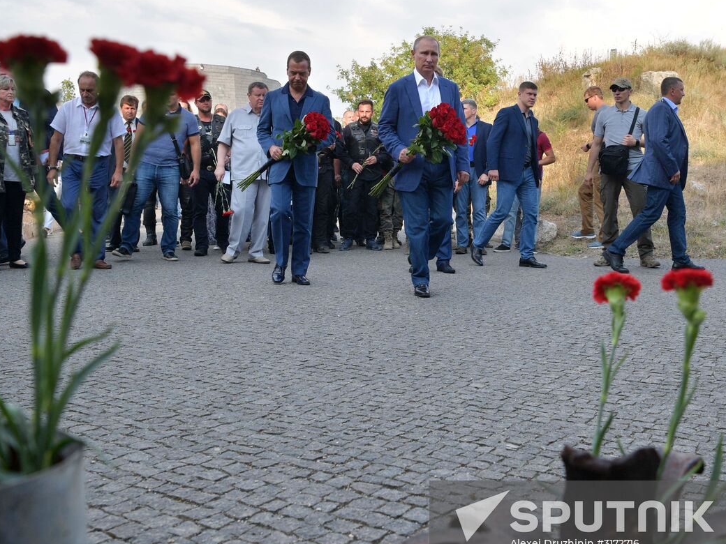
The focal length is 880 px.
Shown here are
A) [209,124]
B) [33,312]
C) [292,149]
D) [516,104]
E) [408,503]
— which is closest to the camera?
[33,312]

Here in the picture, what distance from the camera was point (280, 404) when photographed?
193 inches

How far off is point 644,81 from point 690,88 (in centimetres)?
138

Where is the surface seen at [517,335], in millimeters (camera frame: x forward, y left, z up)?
(6943, -1233, -503)

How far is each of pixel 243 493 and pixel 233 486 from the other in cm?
10

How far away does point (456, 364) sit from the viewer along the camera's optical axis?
5.91 meters

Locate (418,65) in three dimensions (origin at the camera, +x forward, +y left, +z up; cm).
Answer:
(900, -57, 211)

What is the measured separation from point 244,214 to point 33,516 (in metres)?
11.1

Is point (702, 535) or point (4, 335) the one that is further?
point (4, 335)

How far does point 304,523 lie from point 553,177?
18.5 metres

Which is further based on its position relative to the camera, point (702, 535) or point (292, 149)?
point (292, 149)

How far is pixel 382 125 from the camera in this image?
9.24 m

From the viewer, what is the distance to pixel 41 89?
1635 mm

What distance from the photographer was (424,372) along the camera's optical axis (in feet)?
18.7

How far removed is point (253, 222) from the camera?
12.4 metres

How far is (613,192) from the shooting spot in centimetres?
1225

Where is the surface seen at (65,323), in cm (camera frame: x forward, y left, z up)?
(164, 55, -10)

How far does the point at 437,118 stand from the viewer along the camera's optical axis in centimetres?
854

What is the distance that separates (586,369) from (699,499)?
96.3 inches

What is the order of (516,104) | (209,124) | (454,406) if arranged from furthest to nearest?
(209,124) > (516,104) > (454,406)

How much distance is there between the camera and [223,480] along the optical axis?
369 cm

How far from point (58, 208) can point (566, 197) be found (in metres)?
17.5

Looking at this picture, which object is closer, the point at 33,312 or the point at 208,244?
the point at 33,312
